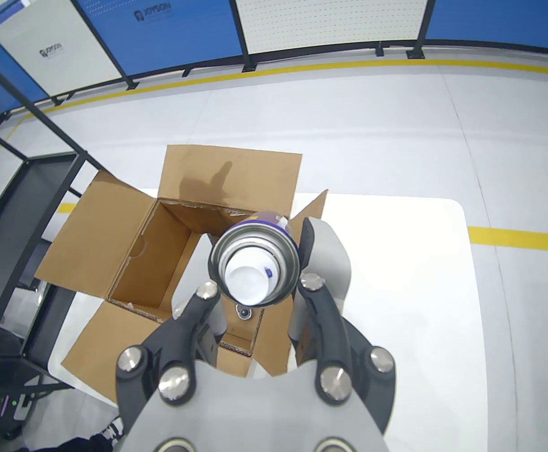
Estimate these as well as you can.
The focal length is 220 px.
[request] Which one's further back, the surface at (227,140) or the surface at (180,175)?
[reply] surface at (227,140)
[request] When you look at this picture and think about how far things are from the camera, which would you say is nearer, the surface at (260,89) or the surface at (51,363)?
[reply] surface at (51,363)
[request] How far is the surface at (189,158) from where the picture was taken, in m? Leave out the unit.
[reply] 0.45
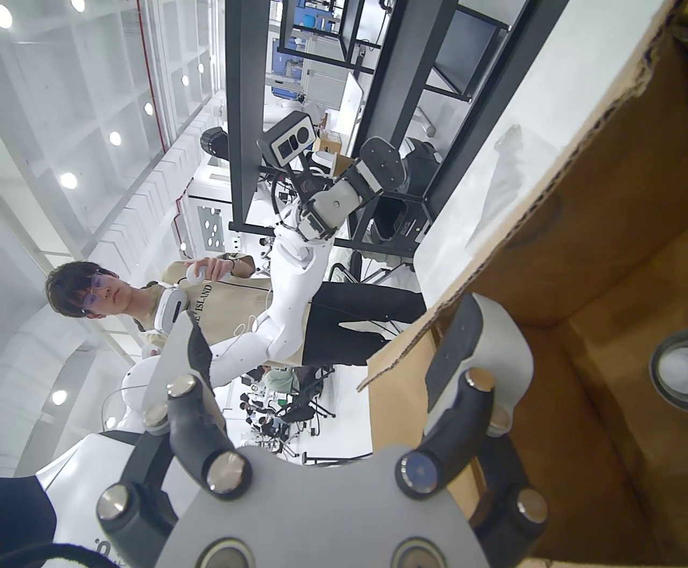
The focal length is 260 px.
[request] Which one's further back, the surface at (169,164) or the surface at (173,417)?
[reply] surface at (169,164)
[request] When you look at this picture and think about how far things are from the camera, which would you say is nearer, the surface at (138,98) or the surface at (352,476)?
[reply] surface at (352,476)
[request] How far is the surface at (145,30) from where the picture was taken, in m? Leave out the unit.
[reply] 3.26
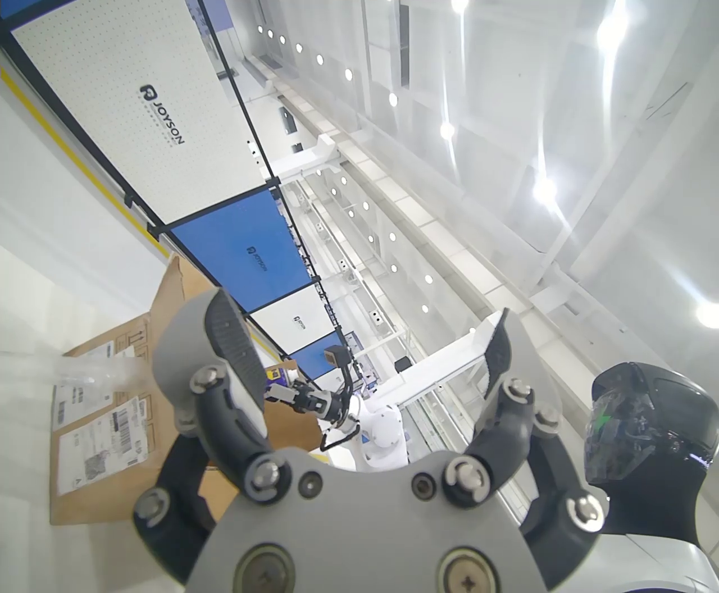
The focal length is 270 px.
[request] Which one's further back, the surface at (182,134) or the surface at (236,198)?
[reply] surface at (236,198)
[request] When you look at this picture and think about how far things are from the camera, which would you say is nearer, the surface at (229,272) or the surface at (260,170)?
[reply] surface at (260,170)
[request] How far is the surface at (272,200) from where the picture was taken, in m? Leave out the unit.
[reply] 2.54
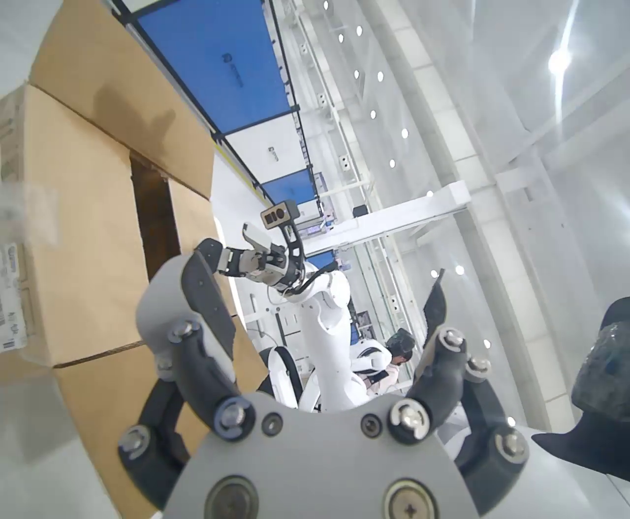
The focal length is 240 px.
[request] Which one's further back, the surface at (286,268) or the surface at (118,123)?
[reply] surface at (286,268)
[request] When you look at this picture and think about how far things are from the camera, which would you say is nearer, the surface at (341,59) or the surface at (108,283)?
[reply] surface at (108,283)
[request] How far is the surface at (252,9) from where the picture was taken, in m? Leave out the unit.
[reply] 1.75
